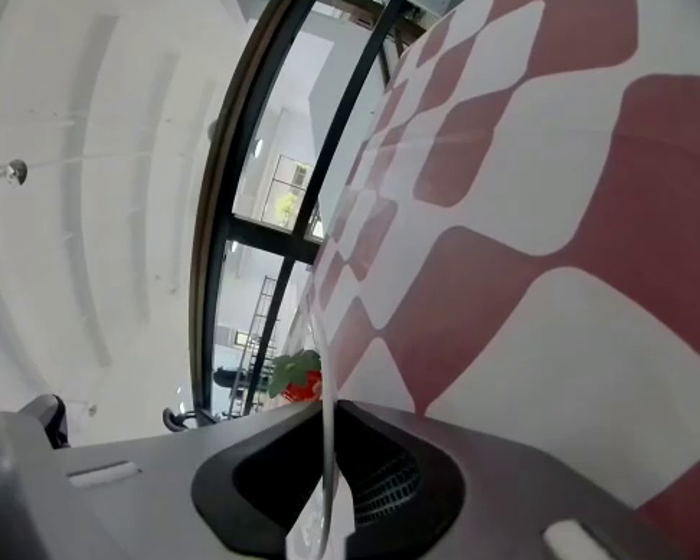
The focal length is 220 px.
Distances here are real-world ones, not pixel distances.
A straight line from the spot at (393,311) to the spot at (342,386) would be 9cm long.
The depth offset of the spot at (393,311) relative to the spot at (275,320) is -47cm.
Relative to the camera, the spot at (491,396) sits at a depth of 7cm.
